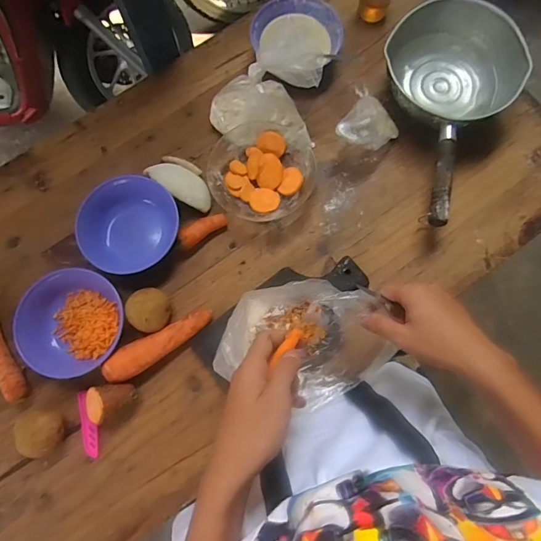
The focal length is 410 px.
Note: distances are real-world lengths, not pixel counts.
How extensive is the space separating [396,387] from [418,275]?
0.671ft

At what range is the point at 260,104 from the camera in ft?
2.051

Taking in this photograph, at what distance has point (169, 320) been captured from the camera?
1.989 feet

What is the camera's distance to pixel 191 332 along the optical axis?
591 mm

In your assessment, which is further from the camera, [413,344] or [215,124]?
[215,124]

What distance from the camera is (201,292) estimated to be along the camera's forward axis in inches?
24.81

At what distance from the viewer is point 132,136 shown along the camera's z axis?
0.722m

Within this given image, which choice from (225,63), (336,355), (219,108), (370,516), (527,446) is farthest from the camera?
(225,63)

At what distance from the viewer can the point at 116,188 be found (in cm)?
60.3

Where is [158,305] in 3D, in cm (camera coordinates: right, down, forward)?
(-15.6, 4.9, 57.5)

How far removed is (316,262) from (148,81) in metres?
0.461

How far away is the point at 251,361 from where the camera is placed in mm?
366

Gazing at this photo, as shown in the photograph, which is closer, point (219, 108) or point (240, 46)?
point (219, 108)

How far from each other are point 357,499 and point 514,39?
29.31 inches

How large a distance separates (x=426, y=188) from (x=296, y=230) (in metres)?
0.226

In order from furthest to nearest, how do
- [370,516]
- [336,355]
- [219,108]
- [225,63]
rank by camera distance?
[225,63] > [219,108] > [336,355] > [370,516]

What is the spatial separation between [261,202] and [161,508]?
0.455 m

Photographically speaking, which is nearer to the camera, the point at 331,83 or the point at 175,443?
the point at 175,443

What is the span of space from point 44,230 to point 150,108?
11.09 inches

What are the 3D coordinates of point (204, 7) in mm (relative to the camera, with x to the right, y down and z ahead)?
(-310, -1235, 1934)

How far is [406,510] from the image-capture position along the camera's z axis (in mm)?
244

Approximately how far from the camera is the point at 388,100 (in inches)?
28.34

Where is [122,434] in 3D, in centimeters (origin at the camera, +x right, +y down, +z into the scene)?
(-20.5, 22.8, 57.3)
